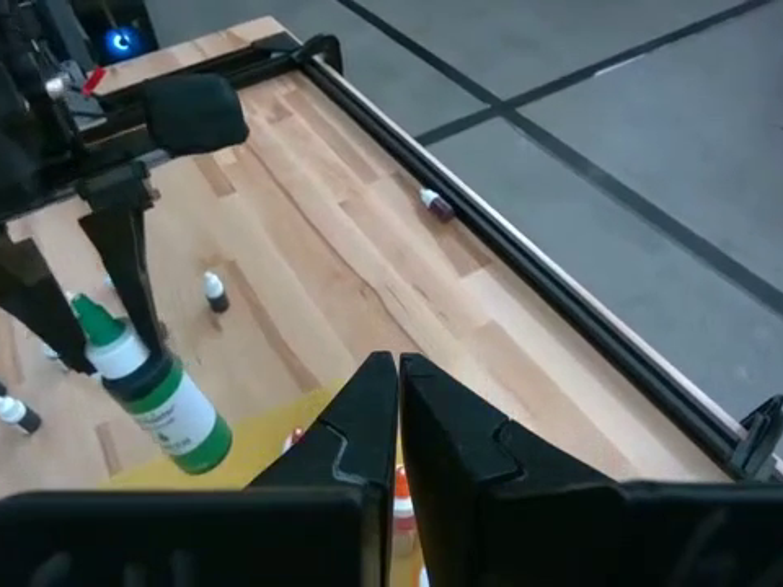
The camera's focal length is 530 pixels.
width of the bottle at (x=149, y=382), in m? 0.033 meters
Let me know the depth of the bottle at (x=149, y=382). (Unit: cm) 25.2 centimeters
